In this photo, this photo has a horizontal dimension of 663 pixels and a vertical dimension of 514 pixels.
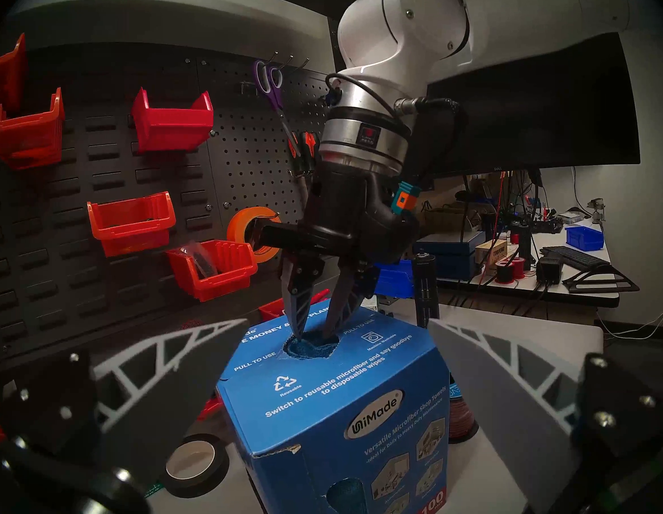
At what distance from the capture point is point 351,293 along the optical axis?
26.1cm

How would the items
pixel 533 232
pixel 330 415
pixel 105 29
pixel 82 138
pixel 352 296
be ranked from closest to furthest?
pixel 330 415 < pixel 352 296 < pixel 82 138 < pixel 105 29 < pixel 533 232

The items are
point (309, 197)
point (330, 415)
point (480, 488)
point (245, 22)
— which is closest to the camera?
point (330, 415)

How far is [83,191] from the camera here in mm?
392

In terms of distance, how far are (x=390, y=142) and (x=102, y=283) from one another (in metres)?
0.504

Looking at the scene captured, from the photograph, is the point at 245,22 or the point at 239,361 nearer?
the point at 239,361

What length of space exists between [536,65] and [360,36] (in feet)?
1.573

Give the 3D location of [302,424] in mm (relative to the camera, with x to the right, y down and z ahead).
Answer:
(-18, 105, 166)

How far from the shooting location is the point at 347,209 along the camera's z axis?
21.2 cm

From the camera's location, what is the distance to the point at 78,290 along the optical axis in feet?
1.295

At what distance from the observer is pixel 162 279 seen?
19.38 inches

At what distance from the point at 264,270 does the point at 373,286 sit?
0.413 meters

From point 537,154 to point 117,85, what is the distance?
809 mm

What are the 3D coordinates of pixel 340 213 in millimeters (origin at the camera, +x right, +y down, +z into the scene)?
(7, -33, 214)

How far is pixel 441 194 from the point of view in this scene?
1.520 metres

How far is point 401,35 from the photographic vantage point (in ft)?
0.574

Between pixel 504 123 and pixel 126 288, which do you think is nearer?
pixel 126 288

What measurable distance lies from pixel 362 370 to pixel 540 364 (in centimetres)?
16.3

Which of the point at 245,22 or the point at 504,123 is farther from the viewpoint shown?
the point at 245,22

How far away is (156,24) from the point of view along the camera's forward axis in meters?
0.512

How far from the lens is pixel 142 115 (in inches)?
14.30

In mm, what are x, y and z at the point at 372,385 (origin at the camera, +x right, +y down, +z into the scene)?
(30, 92, 195)

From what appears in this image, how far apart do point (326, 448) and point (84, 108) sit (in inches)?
23.43
